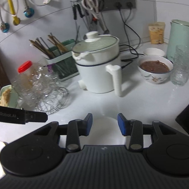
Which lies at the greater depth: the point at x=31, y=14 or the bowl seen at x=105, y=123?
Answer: The point at x=31, y=14.
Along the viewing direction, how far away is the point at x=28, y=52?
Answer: About 47.2 centimeters.
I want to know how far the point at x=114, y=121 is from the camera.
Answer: About 27.1 centimeters.
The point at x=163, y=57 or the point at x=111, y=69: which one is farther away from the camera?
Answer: The point at x=163, y=57.
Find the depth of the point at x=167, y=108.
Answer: About 29.1 centimeters.
